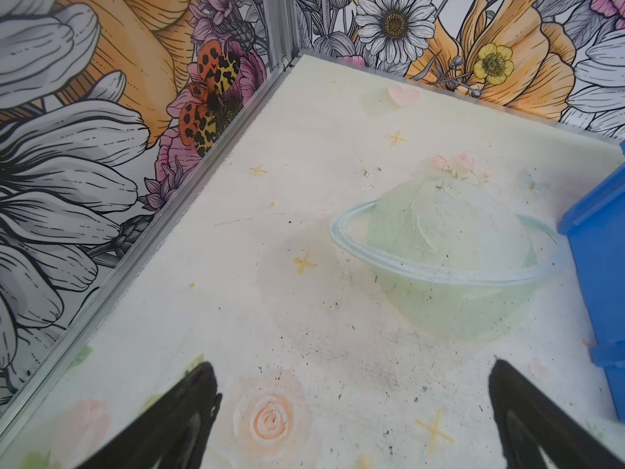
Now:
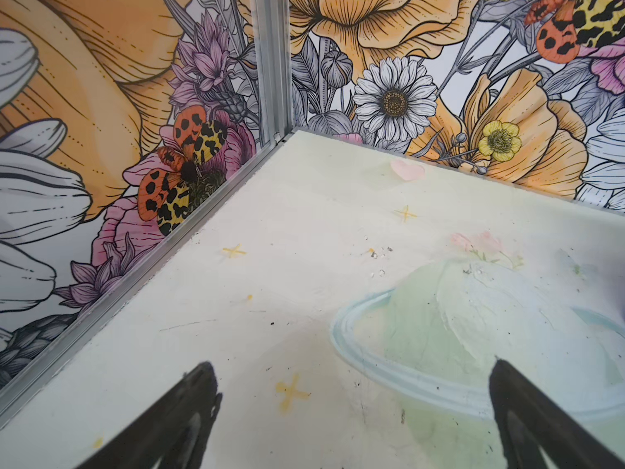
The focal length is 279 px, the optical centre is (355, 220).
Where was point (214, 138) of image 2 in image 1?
[230, 68]
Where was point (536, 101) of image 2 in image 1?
[530, 23]
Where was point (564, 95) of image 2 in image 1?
[558, 18]
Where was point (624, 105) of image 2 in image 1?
[614, 28]
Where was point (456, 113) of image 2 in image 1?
[454, 35]
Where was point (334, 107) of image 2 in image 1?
[337, 28]
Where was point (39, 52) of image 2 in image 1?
[99, 17]
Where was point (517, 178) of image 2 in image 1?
[508, 101]
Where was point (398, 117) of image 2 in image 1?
[399, 39]
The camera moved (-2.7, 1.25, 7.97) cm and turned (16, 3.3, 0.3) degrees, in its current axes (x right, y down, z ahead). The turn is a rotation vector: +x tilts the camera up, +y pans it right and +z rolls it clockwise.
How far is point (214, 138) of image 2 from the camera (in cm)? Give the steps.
In image 1: (230, 68)
Lens distortion: small, but non-square pixels can throw off triangulation
Depth ≈ 37.4 cm
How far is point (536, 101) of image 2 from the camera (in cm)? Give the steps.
In image 1: (530, 23)
Lens distortion: small, but non-square pixels can throw off triangulation
Depth ≈ 37.8 cm
